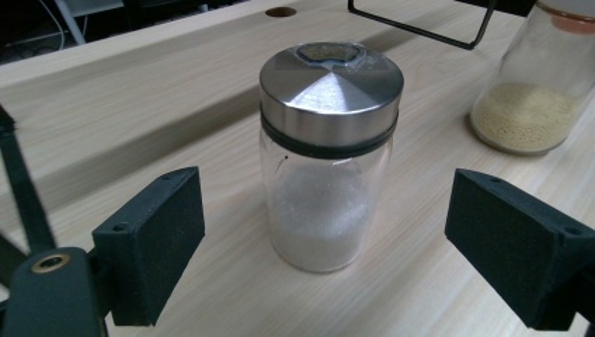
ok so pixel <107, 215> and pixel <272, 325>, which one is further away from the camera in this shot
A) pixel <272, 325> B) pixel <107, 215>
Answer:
B
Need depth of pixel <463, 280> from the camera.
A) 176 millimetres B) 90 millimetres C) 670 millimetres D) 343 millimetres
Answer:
A
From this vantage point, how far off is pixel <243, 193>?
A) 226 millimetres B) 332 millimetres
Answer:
A
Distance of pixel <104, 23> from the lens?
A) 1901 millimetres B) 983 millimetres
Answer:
A
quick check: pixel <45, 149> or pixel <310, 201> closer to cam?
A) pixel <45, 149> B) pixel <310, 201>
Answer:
B
